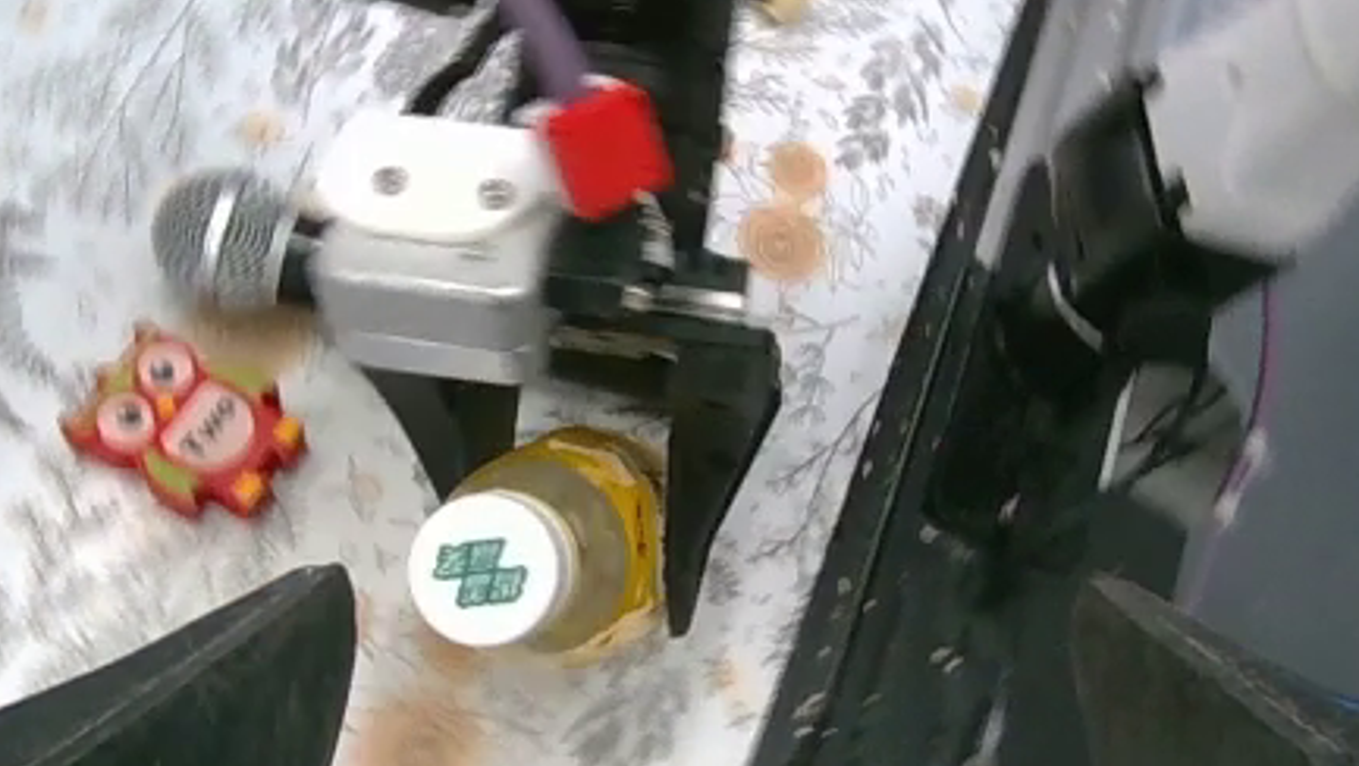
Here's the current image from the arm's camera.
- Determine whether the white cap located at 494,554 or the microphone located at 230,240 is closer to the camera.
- The white cap.
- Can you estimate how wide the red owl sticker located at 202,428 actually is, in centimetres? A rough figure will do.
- ~7 cm.
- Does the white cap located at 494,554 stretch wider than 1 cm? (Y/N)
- Y.
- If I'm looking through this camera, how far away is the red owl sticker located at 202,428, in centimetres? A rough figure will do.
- ~42 cm.
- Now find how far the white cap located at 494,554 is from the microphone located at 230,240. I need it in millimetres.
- ~241 mm.
